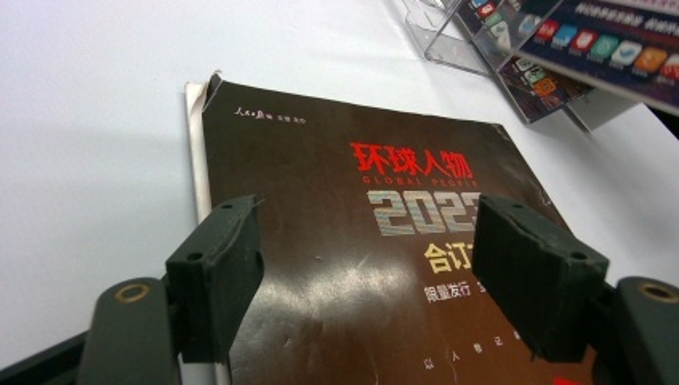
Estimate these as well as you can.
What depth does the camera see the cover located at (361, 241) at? I'd say 13.8 centimetres.
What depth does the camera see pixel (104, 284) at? I'd say 9.6 centimetres.
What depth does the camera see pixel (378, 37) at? I'd say 25.5 centimetres.
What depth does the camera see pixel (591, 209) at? I'd say 25.0 centimetres.
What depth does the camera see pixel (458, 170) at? I'd say 19.6 centimetres.
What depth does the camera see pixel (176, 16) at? I'd say 17.2 centimetres.
